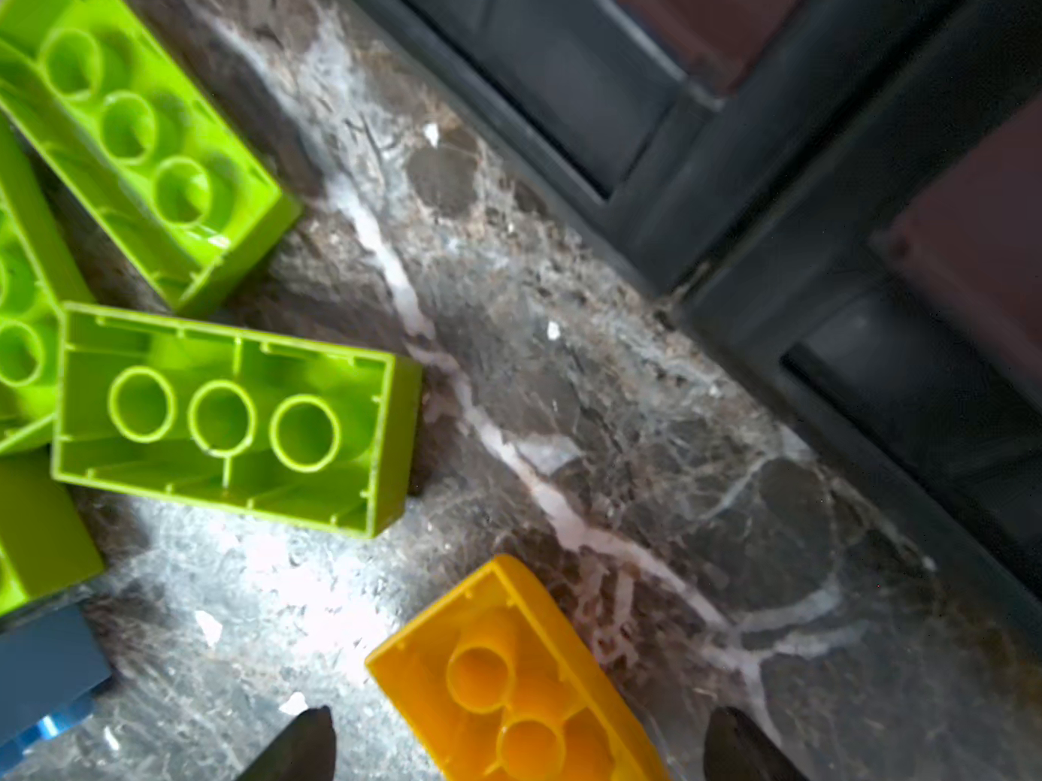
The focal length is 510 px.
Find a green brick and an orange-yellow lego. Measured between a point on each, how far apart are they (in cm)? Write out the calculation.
Green brick: at (252, 422), depth ≈ 9.3 cm
Orange-yellow lego: at (488, 673), depth ≈ 9.5 cm
Gap across the image ≈ 6.2 cm
Depth gap = 9.5 − 9.3 = 0.2 cm
Straight-line distance = √(gap across the image² + depth gap²) = √(6.2² + 0.2²) = 6.2 cm
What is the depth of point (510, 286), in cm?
10.8
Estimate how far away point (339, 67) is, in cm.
10.7
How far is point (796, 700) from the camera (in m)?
0.111
